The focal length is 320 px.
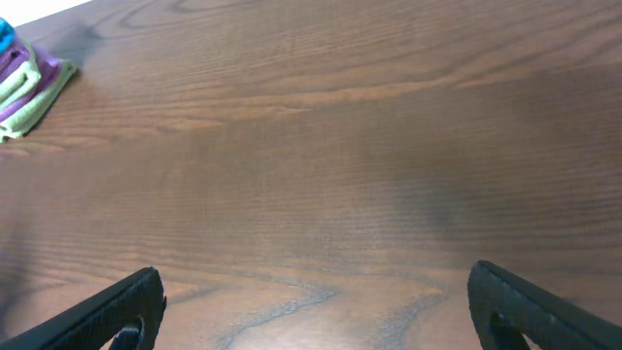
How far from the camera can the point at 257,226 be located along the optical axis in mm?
302

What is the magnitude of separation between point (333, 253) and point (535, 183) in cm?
16.7

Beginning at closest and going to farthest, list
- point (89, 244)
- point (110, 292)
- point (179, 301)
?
point (110, 292), point (179, 301), point (89, 244)

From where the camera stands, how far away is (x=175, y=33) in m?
0.475

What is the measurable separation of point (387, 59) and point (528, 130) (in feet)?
0.486

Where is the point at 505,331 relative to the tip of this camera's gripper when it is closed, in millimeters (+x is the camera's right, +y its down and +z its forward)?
(46, 1, -23)

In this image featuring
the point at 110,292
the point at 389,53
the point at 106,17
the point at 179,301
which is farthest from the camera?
the point at 106,17

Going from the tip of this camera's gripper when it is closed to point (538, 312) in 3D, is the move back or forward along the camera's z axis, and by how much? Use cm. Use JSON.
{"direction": "back", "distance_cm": 3.0}

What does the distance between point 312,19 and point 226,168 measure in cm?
21.3

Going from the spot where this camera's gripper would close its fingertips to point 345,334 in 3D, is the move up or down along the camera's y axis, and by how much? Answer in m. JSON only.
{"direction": "down", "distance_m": 0.089}

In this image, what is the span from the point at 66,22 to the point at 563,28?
79.6 cm

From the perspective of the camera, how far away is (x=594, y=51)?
264mm

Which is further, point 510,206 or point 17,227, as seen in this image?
point 17,227

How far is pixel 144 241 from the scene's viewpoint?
13.35 inches

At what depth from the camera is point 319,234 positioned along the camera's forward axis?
279 mm

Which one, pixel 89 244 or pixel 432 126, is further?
pixel 89 244

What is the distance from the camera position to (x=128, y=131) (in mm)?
419

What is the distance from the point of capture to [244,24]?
0.428 meters

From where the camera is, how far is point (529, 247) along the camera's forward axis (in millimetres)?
225

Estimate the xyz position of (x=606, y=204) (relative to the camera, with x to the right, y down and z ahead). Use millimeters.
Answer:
(210, 22, 220)

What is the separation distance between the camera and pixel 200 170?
352mm

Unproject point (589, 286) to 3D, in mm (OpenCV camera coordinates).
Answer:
(185, 74, 206)

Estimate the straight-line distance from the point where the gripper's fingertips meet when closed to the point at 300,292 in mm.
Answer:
182

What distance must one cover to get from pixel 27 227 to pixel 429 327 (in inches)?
19.39

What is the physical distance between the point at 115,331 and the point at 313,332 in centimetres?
20.0

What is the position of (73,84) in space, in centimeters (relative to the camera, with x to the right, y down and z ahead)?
(-38.6, -14.7, 51.3)
